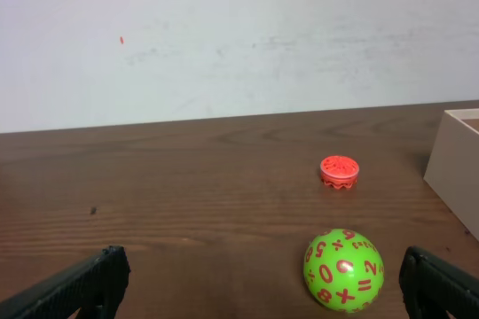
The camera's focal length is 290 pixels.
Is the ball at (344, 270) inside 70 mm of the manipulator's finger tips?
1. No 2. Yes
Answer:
1.
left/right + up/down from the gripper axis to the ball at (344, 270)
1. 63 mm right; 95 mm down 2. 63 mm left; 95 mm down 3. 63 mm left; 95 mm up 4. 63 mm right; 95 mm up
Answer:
1.
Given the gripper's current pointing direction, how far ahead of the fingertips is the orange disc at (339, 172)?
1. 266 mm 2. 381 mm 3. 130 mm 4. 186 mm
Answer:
1.
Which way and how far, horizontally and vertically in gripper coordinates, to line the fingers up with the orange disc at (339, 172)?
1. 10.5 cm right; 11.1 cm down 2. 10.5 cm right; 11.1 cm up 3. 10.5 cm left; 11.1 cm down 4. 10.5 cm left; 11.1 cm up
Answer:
1.
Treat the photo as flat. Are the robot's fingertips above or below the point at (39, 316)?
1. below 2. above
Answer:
2.
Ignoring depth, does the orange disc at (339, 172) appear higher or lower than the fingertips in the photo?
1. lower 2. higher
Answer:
2.
